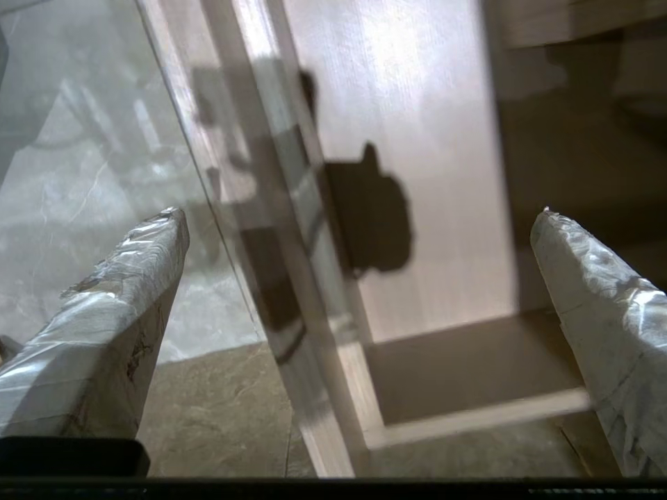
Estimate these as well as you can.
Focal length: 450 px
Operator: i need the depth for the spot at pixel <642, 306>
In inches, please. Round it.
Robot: The spot at pixel <642, 306> sits about 3 in away.
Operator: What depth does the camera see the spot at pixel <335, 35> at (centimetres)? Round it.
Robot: The camera is 35 cm from the spot at pixel <335, 35>.
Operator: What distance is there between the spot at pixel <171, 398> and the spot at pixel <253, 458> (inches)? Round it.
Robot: Roughly 9 in in a straight line.
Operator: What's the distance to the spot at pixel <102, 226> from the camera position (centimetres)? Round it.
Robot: Approximately 71 cm.
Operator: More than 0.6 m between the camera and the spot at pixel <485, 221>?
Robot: no
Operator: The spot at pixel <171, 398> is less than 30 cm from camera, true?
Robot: no
